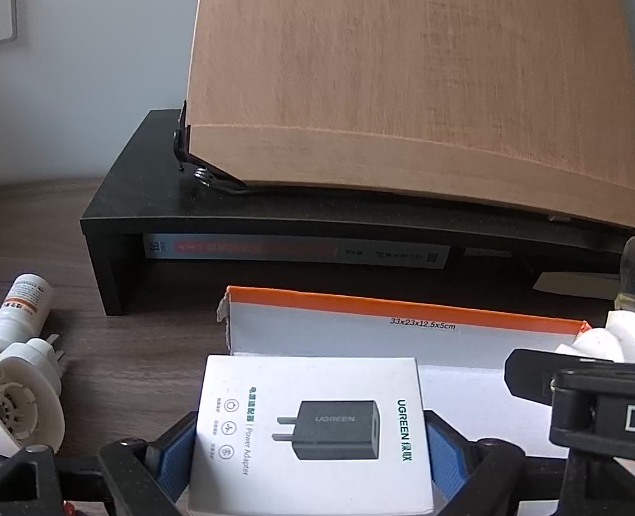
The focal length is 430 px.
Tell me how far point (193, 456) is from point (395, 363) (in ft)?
0.234

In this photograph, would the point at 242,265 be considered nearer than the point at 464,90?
No

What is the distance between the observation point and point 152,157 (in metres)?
0.279

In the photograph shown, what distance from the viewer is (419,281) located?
12.79 inches

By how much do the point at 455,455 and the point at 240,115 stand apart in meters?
0.221

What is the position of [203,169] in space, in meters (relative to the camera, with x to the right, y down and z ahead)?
(-0.064, -0.052, 0.238)

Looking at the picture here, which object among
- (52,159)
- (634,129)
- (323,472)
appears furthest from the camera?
(52,159)

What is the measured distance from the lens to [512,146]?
282 mm

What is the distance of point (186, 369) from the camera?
233mm

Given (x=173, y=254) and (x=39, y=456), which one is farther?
(x=173, y=254)

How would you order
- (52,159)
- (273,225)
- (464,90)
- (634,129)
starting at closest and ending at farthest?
(273,225)
(464,90)
(634,129)
(52,159)

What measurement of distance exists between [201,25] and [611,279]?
38.4cm

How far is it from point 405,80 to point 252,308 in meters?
0.178

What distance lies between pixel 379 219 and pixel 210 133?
0.355 feet

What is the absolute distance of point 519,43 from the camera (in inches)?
10.97

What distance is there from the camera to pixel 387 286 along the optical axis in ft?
1.031

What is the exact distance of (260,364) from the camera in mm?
137

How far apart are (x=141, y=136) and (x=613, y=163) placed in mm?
387

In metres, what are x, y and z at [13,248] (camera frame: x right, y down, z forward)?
(-0.258, -0.018, 0.302)

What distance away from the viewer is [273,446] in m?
0.116

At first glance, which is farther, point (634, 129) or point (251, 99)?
point (634, 129)

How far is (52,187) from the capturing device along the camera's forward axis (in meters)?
0.386

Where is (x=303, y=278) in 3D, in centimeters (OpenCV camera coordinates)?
(-1.0, 1.5, 30.9)
